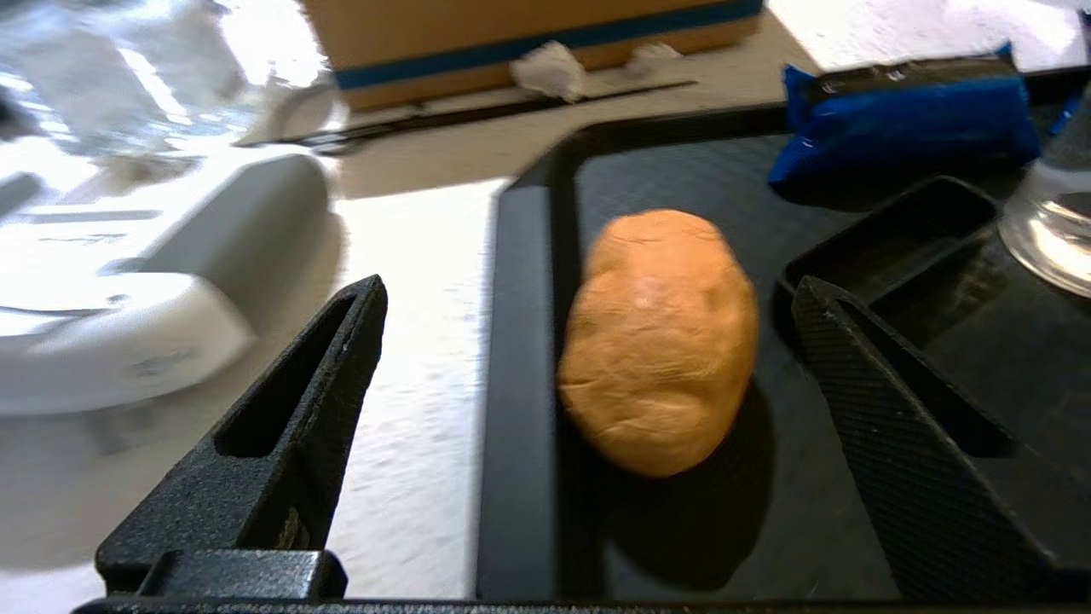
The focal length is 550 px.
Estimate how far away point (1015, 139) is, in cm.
24.5
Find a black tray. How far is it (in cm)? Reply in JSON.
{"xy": [747, 530], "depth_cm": 17.5}
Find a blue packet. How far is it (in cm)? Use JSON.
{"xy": [922, 112], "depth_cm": 23.9}
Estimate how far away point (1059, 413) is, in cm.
18.7
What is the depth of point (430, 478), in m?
0.209
